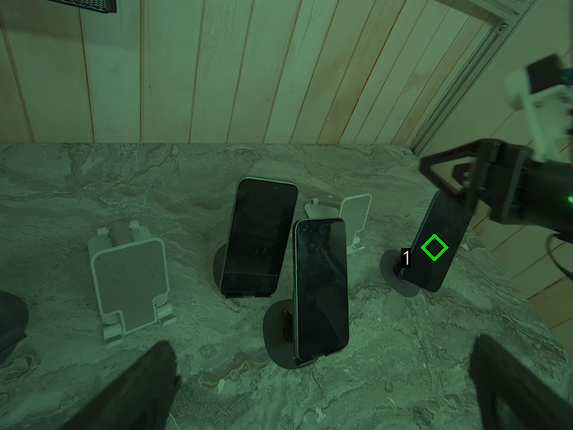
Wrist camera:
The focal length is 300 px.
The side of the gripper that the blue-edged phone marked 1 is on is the right.
